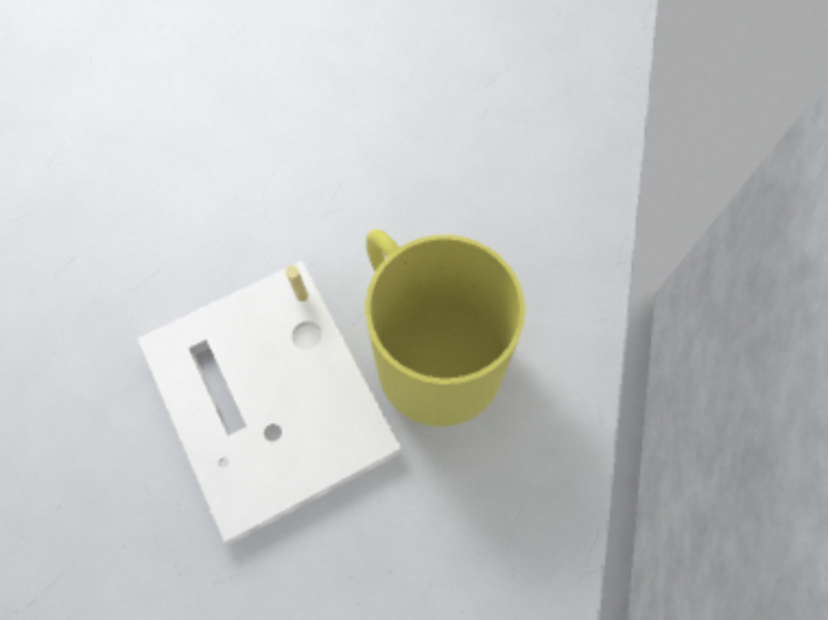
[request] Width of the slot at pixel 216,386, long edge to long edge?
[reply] 1.4 cm
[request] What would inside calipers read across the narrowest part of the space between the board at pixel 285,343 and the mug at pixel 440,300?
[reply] 0.8 cm
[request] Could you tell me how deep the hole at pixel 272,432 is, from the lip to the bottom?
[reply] 0.9 cm
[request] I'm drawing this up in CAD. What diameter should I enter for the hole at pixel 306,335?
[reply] 2.1 cm
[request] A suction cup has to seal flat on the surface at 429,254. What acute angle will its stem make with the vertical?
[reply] 90°
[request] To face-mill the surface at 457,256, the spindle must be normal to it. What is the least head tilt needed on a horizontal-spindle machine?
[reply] 0°
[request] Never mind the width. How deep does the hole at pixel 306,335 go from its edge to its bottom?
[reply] 0.6 cm
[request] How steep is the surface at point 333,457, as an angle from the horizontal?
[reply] 0°
